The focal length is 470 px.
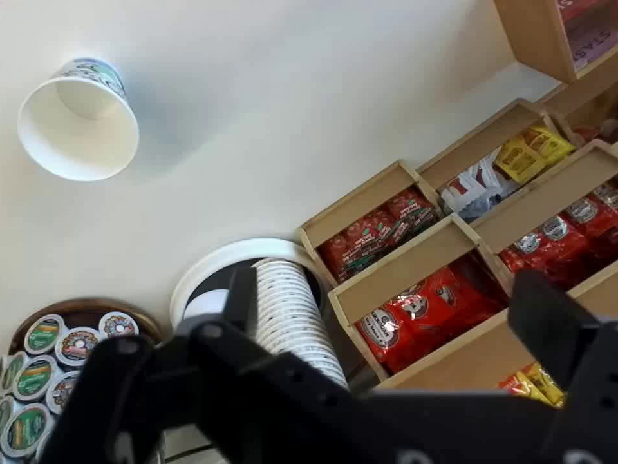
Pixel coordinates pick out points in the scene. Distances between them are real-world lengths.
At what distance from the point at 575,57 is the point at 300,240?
15.01 inches

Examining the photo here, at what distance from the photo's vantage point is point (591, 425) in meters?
0.078

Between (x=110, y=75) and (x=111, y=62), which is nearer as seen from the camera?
(x=110, y=75)

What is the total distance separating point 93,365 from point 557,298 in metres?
0.122

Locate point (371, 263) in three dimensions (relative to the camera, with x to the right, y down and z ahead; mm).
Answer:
(73, 38, 563)

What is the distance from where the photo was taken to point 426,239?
1.686 feet

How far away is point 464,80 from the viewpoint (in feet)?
1.893

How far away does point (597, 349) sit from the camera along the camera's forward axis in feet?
0.346

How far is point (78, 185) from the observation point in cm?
51.8

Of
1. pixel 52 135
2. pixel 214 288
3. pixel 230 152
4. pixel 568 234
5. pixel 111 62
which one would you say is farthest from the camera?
pixel 214 288

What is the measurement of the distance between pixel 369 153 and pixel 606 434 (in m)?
0.542

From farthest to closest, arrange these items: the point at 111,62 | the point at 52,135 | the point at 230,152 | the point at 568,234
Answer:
1. the point at 230,152
2. the point at 568,234
3. the point at 111,62
4. the point at 52,135

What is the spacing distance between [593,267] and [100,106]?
1.710 feet

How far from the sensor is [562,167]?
1.708 feet

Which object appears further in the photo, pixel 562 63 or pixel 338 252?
pixel 338 252

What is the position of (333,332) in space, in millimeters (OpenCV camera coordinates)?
(33, 138, 647)

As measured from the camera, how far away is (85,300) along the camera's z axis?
2.010ft

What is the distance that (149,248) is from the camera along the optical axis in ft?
1.946

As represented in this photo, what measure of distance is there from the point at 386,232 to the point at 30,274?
0.437 meters

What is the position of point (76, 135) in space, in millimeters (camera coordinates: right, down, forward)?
(-219, -91, 440)

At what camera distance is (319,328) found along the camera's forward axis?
0.533 meters

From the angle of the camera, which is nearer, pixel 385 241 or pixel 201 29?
pixel 201 29

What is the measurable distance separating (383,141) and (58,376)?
0.463m
